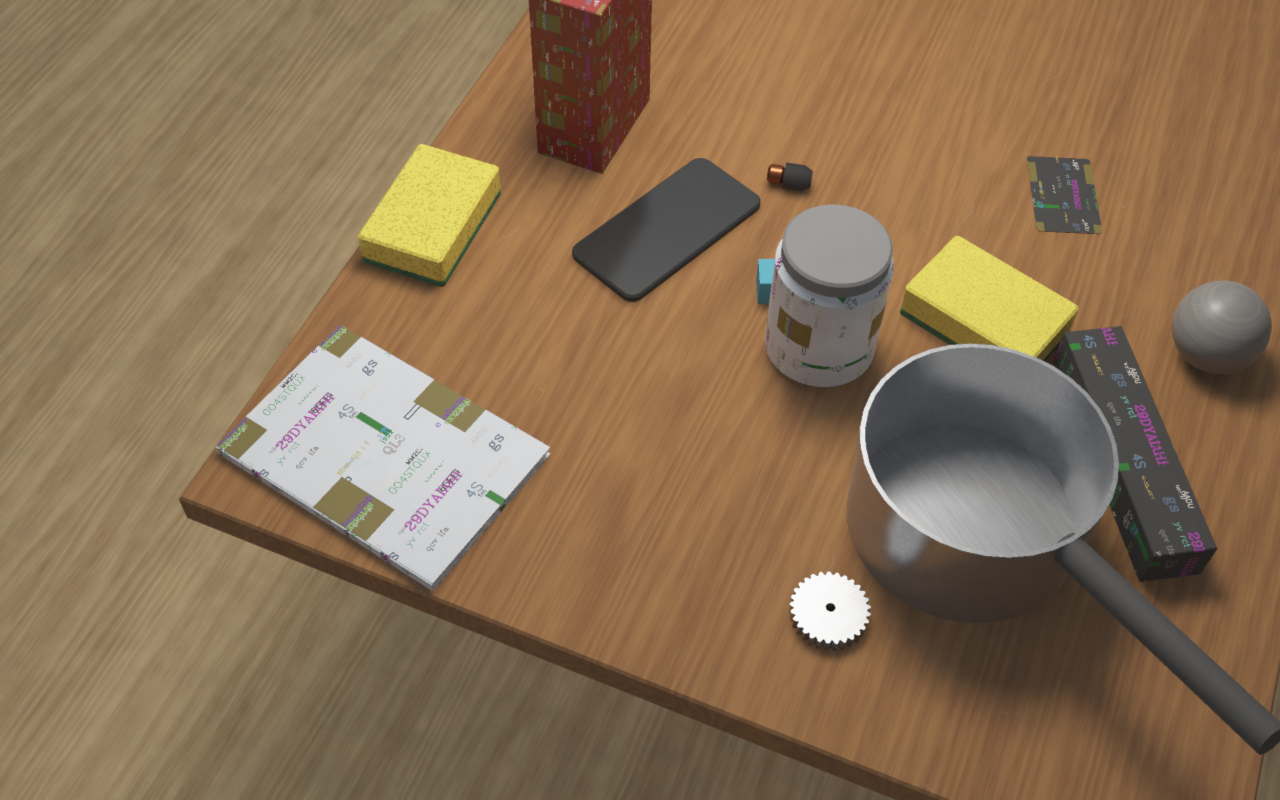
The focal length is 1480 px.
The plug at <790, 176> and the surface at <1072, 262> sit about 239 mm from each other.
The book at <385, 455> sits 1074 mm from the camera.
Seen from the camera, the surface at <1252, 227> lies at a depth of 1228 mm.
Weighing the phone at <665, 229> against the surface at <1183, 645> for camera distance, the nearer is the surface at <1183, 645>.
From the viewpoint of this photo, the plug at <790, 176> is 1229 mm away.
